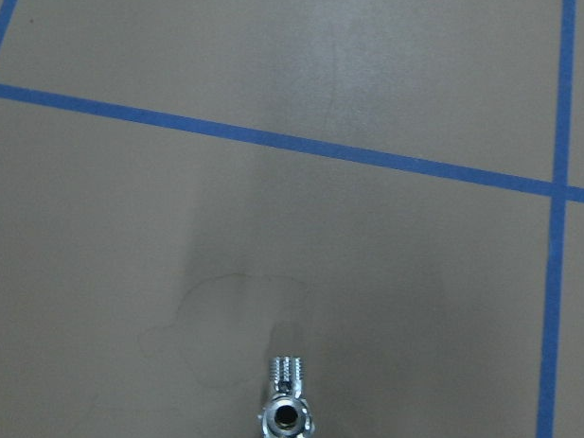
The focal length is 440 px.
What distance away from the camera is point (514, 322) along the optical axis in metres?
0.279

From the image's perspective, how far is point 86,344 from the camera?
0.274 meters

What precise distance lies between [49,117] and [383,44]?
0.244m

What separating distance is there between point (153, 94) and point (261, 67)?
0.079m

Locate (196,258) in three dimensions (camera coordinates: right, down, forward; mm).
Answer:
(-63, 26, 286)

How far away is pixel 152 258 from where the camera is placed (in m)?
0.286

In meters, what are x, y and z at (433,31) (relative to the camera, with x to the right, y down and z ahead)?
(0.104, -0.138, 0.321)

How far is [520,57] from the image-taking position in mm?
317

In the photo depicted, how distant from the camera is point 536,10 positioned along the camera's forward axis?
1.067 feet

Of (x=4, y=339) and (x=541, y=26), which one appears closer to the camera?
(x=4, y=339)

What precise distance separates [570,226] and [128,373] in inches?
11.93

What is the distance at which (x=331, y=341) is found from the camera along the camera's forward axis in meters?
0.276

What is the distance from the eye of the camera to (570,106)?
1.014 ft

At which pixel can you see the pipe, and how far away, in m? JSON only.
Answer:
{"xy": [286, 411], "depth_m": 0.224}

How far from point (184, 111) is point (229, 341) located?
160mm

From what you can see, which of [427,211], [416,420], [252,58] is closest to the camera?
[416,420]

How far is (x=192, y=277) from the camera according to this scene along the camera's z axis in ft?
0.930

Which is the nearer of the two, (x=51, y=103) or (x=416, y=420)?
(x=416, y=420)
